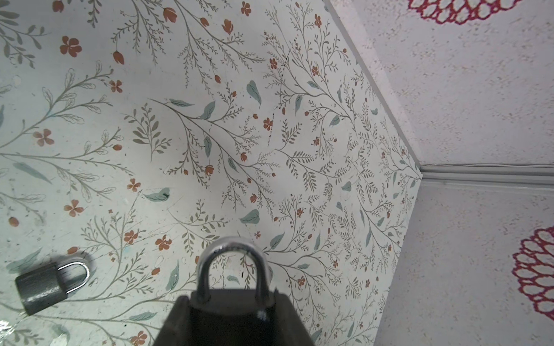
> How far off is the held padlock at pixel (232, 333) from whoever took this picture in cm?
approx. 7.8 centimeters
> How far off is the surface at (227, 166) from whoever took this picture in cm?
approx. 29.9 centimeters
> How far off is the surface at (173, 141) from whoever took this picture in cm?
approx. 25.0 centimeters
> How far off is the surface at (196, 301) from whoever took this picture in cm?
approx. 8.3 centimeters
